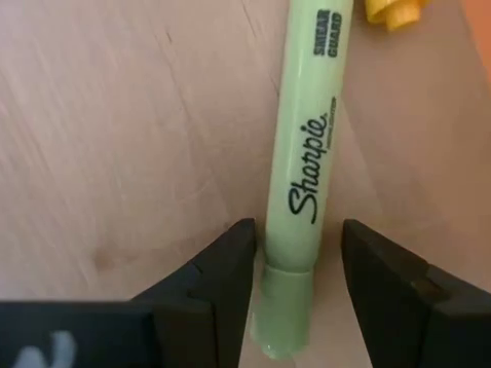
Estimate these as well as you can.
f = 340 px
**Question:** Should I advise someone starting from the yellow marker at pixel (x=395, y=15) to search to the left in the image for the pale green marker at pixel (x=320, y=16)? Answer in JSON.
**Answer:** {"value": "yes"}

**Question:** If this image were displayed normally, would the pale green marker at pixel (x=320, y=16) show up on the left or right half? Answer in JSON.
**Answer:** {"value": "right"}

